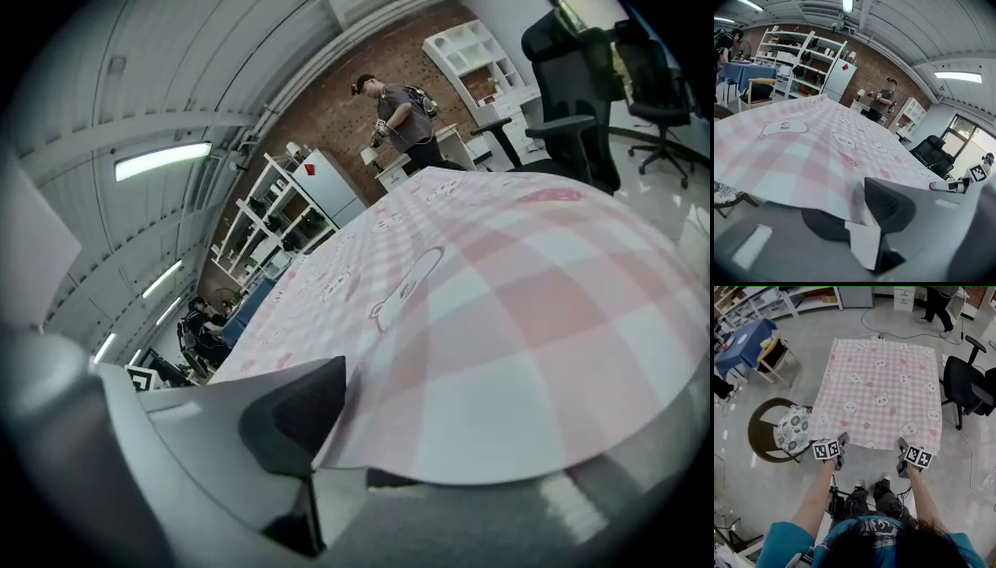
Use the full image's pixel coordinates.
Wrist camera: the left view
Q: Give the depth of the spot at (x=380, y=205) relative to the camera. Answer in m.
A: 0.543 meters
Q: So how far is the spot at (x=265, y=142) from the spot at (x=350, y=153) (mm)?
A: 1496 millimeters
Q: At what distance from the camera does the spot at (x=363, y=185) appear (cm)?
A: 251.9 centimeters
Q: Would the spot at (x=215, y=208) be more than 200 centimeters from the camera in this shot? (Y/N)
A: Y
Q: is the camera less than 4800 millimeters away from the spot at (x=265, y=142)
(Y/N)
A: Y
